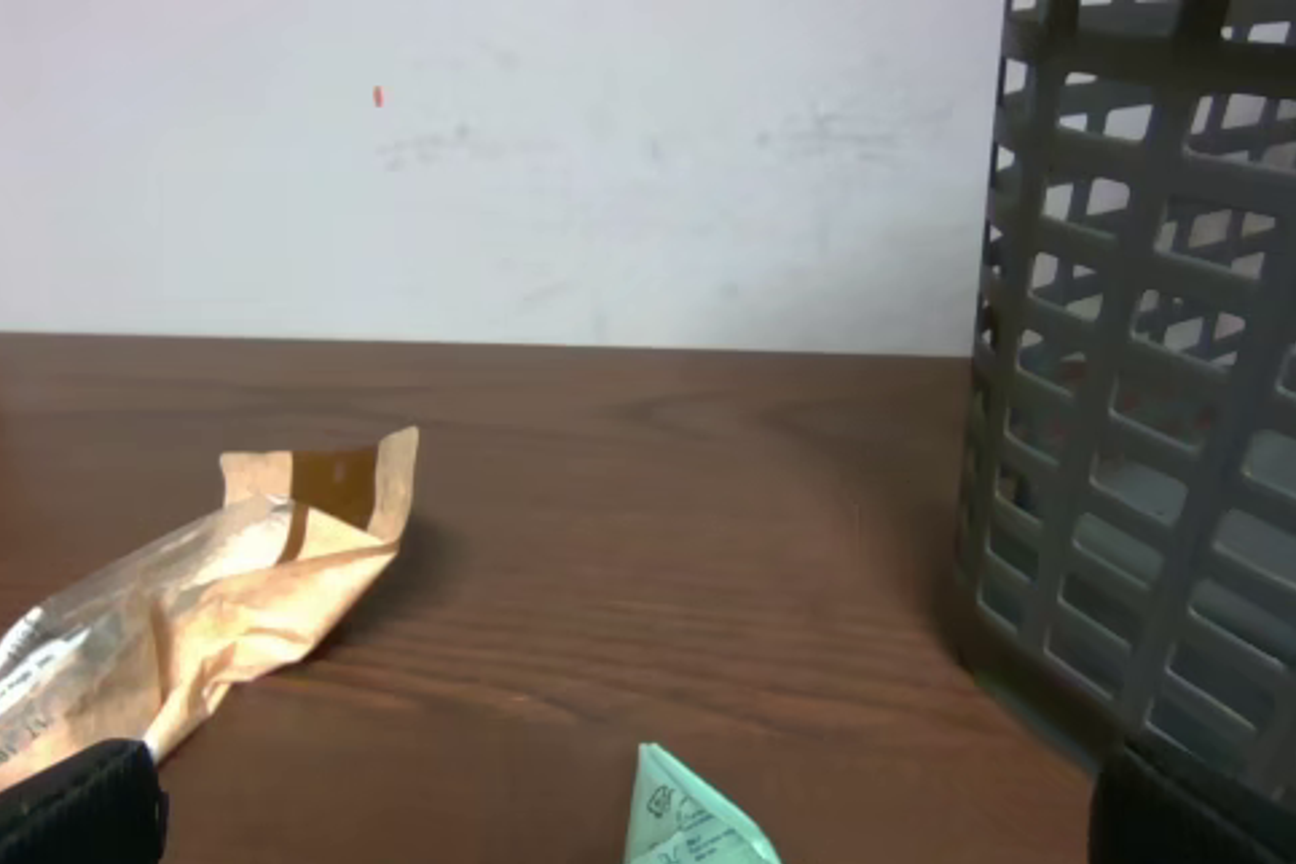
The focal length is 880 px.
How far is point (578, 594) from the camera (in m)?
0.38
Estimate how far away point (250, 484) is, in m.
0.40
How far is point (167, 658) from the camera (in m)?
0.32
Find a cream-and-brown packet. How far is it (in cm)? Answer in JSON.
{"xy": [116, 666], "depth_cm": 29.5}
